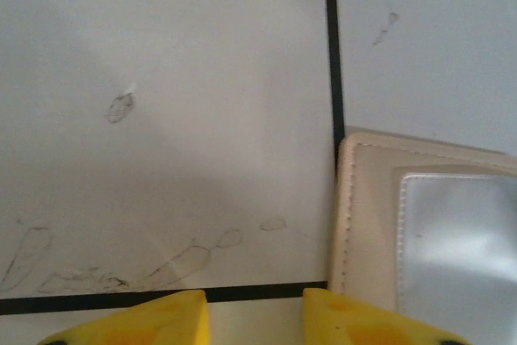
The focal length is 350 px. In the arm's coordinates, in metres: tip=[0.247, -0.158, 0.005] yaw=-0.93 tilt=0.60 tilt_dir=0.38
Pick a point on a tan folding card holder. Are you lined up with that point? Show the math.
Tan folding card holder: at (376, 161)
Spot straight below the gripper: (251, 304)
Gap right in the picture: about 0.038 m
Gap up in the picture: about 0.041 m
Picture right, in the arm's axes = (cos(yaw), sin(yaw)) = (cos(-0.93), sin(-0.93)) = (0.598, -0.802)
Picture up, in the arm's axes = (-sin(yaw), cos(yaw)) = (0.802, 0.598)
Move = gap right * picture right + gap up * picture up = 0.038 * (0.598, -0.802) + 0.041 * (0.802, 0.598) = (0.056, -0.006) m
Target = tip + move = (0.247, -0.158) + (0.056, -0.006) = (0.303, -0.164) m
Length of the move = sqrt(0.056^2 + (-0.006)^2) = 0.056 m
Lined up (within 0.02 m)? 0.056 >= 0.02, so no
